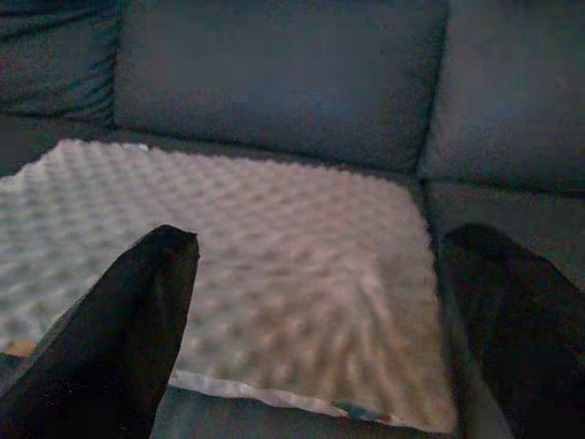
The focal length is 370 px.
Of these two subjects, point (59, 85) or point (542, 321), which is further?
point (59, 85)

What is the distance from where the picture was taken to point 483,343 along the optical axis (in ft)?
0.26

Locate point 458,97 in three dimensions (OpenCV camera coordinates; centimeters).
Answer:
(22.0, -15.7, 49.1)

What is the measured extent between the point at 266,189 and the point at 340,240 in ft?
0.32

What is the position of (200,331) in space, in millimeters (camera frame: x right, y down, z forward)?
(-48, 61, 192)

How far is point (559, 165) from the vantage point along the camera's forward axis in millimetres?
475

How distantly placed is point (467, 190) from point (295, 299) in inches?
13.14

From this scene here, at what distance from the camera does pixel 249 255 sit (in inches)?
10.36

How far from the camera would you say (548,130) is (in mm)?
464

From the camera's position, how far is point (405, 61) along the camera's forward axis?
1.632 feet

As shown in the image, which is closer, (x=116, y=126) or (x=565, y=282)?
(x=565, y=282)

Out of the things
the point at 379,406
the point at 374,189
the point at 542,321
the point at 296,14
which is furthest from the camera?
the point at 296,14

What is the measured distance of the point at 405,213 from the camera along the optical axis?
35.6 centimetres

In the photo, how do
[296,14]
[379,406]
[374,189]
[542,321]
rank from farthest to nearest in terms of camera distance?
[296,14], [374,189], [379,406], [542,321]

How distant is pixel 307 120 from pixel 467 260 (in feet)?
1.55

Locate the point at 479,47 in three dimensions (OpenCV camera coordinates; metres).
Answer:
(0.239, -0.215, 0.471)

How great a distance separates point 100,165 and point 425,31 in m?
0.43

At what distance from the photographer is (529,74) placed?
0.45 meters

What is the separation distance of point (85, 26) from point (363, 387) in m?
0.66

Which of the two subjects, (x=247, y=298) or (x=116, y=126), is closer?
(x=247, y=298)

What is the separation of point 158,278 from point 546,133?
53.7 cm

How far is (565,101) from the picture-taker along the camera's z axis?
0.45m

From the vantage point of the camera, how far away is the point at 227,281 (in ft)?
0.74
